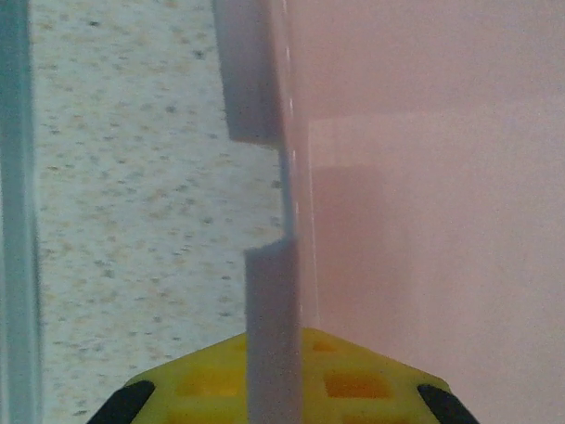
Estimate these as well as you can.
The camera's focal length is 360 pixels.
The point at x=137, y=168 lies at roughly 16.3 centimeters from the camera.
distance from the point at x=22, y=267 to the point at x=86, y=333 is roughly 4.9 centimeters
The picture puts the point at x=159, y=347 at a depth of 16.1 centimeters.
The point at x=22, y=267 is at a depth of 18.0 centimeters.
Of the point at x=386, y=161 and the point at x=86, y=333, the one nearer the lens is the point at x=386, y=161.
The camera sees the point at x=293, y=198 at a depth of 13.7 centimeters.
